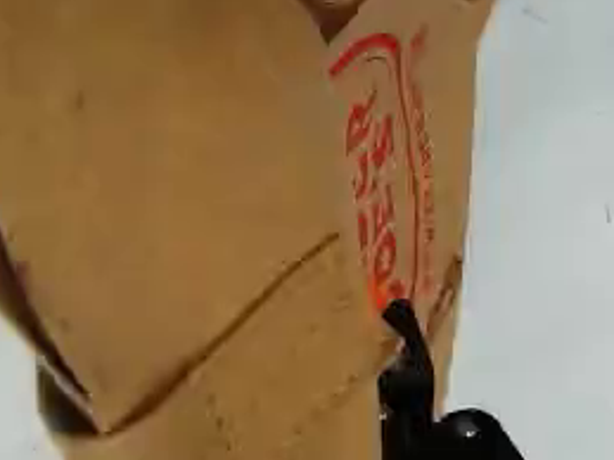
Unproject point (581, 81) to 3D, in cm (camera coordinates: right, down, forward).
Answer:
(23.5, -12.6, 46.1)

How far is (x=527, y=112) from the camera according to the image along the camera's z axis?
46.9cm

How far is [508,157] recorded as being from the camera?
0.481m

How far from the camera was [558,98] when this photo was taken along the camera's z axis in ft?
1.526

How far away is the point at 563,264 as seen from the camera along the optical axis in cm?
51.4

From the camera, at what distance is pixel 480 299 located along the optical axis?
522mm

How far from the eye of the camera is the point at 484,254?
508mm

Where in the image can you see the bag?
(202,24)

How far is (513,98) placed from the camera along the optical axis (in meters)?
0.464

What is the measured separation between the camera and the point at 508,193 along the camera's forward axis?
1.610ft

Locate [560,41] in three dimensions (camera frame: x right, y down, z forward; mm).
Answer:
(212, -157, 450)
